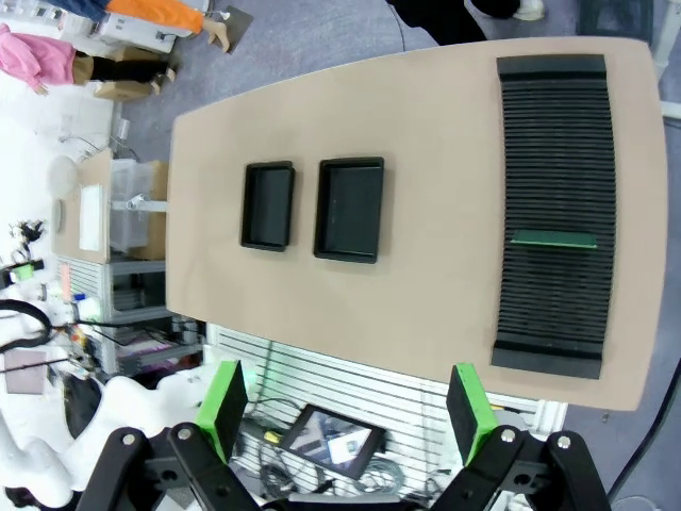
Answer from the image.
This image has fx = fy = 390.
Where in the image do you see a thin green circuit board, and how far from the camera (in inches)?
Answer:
553,241, 19.1 inches
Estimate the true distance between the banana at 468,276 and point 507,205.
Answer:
can't see any banana
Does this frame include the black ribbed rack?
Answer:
yes
